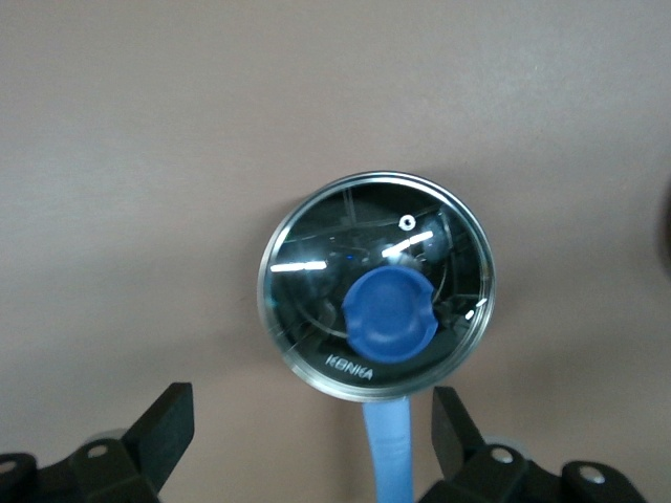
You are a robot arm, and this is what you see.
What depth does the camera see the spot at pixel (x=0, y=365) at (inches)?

14.8 inches

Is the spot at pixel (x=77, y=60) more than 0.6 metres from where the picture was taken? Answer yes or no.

no

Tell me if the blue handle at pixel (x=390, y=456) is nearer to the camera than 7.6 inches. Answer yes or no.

no

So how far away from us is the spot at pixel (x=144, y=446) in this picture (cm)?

11.5 centimetres

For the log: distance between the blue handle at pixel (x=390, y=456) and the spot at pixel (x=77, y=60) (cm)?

40.6 centimetres

